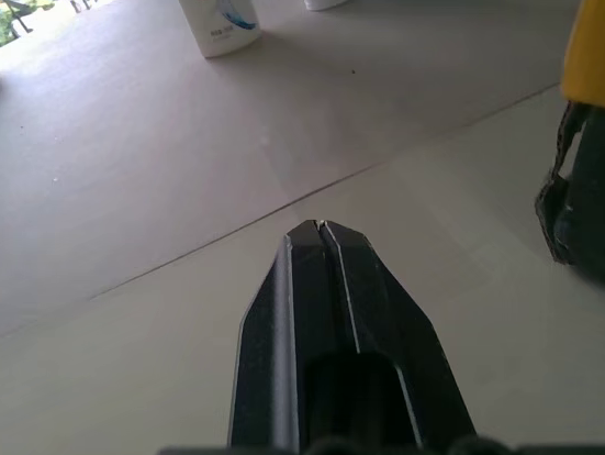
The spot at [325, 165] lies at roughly 8 in from the camera.
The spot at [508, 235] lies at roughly 6 in from the camera.
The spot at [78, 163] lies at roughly 10 in from the camera.
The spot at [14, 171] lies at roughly 11 in from the camera.
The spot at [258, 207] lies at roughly 8 in from the camera.
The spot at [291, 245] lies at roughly 3 in from the camera.
